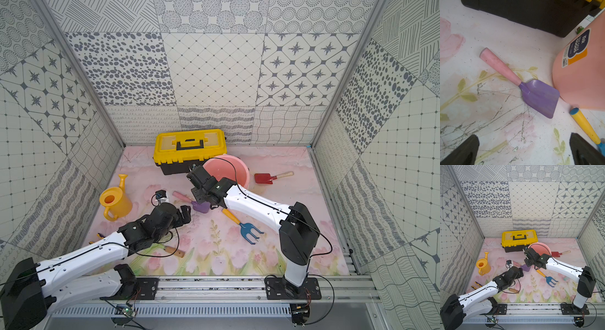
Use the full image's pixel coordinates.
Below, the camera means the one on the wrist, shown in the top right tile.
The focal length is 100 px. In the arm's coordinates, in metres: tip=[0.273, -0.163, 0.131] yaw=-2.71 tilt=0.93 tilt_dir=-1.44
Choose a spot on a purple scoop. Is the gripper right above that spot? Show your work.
Purple scoop: at (538, 97)
Going straight down, the gripper lands at: (503, 134)
Offset right in the picture ~ 0.078 m
Offset up in the picture ~ 0.073 m
Picture right, in the arm's axes = (cos(yaw), sin(yaw)) = (cos(-2.71), sin(-2.71)) = (-0.908, -0.418)
Picture up, in the arm's axes = (-sin(yaw), cos(yaw)) = (0.418, -0.908)
Move = offset right * picture right + offset up * picture up = 0.078 * (-0.908, -0.418) + 0.073 * (0.418, -0.908) = (-0.040, -0.099) m
Target = tip + move = (0.273, -0.163) + (-0.040, -0.099) = (0.233, -0.262) m
Distance to move = sqrt((-0.040)**2 + (-0.099)**2) = 0.107 m
Lined up (within 0.02 m)? 0.107 >= 0.02, so no
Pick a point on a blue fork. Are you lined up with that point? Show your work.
Blue fork: at (587, 126)
Going straight down, the gripper lands at: (503, 134)
Offset right in the picture ~ 0.205 m
Offset up in the picture ~ 0.013 m
Picture right, in the arm's axes = (cos(yaw), sin(yaw)) = (cos(-2.71), sin(-2.71)) = (-0.908, -0.418)
Picture up, in the arm's axes = (-sin(yaw), cos(yaw)) = (0.418, -0.908)
Move = offset right * picture right + offset up * picture up = 0.205 * (-0.908, -0.418) + 0.013 * (0.418, -0.908) = (-0.181, -0.097) m
Target = tip + move = (0.273, -0.163) + (-0.181, -0.097) = (0.092, -0.260) m
Distance to move = sqrt((-0.181)**2 + (-0.097)**2) = 0.205 m
Lined up (within 0.02 m)? 0.205 >= 0.02, so no
